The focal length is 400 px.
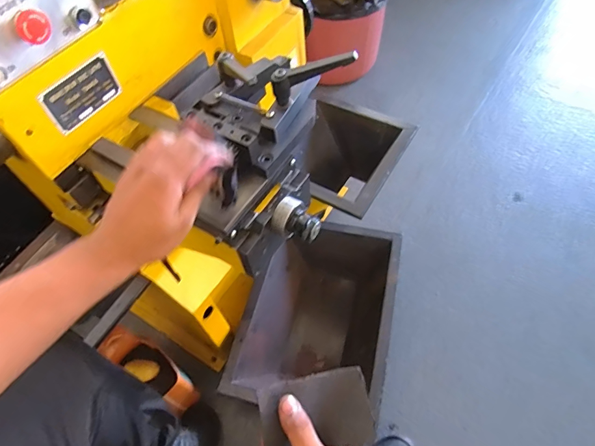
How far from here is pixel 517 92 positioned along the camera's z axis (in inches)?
59.70

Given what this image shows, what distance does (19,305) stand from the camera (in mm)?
327

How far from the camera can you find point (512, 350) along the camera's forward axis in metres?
1.00

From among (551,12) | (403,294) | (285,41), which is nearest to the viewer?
(285,41)

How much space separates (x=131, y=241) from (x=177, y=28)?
467 millimetres

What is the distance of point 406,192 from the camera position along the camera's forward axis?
4.187 feet

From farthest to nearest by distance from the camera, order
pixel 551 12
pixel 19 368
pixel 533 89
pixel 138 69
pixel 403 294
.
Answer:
pixel 551 12, pixel 533 89, pixel 403 294, pixel 138 69, pixel 19 368

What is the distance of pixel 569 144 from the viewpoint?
1373 millimetres

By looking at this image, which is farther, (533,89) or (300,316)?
(533,89)

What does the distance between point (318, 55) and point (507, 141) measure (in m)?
0.72

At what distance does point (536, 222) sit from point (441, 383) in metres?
0.57

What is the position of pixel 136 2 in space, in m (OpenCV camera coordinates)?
(-0.240, -0.330, 0.597)

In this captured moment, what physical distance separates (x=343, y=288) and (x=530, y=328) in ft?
1.55

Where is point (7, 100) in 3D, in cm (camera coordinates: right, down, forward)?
(-36.8, -15.5, 50.3)

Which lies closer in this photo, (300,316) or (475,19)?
(300,316)

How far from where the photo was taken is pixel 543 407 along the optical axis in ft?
3.00

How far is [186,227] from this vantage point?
1.228 feet

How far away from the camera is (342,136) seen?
1003mm

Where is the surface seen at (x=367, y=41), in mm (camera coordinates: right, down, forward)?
(254, -661, 1478)

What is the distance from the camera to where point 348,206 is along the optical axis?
817 mm

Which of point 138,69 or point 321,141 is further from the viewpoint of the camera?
point 321,141

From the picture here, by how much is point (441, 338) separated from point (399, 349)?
113mm

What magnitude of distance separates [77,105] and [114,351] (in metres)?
0.52
